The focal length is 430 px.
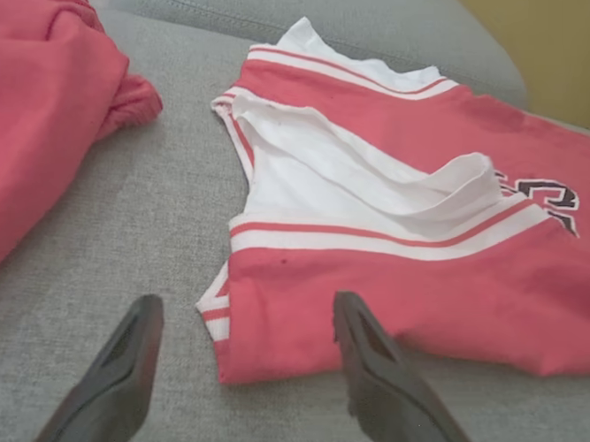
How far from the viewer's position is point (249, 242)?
15.7 centimetres

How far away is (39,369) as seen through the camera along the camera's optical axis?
0.117m

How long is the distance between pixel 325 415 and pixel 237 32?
447 mm

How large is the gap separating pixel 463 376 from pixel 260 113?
0.152 m

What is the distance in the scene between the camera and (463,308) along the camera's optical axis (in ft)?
0.557

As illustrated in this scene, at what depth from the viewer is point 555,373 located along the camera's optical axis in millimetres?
183

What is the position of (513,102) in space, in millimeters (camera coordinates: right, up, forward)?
(287, 156, 622)

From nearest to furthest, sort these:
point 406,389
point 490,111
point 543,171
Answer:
point 406,389 < point 543,171 < point 490,111

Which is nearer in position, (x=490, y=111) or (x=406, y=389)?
(x=406, y=389)

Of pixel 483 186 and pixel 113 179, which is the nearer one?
pixel 113 179

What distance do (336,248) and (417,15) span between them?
541mm

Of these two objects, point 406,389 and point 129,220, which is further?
point 129,220

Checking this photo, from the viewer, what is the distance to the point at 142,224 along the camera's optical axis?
16.7 centimetres

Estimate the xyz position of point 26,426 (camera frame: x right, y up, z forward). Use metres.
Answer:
(-0.074, -0.057, 0.106)

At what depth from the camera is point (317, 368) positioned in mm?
138

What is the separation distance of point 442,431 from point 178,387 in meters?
0.087

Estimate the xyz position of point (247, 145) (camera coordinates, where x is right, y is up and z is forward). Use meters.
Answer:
(-0.024, 0.037, 0.219)

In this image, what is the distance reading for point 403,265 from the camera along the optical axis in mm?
174

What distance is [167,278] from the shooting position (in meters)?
0.153

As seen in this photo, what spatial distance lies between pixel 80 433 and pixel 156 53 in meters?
0.265

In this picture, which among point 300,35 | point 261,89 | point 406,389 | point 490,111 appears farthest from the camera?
point 300,35

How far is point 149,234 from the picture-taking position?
16.4cm

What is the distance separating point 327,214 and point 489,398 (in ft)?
0.307
